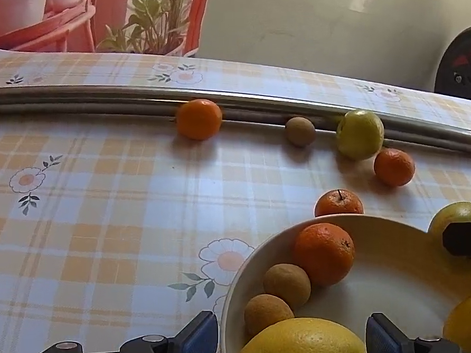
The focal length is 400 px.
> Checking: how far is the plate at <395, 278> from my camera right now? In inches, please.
The depth is 10.5 in.
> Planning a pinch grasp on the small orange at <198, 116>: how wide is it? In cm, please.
Just about 4.0 cm.
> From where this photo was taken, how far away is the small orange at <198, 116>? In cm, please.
Maybe 32.0 cm.
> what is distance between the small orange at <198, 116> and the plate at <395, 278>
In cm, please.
Looks like 20.5 cm.
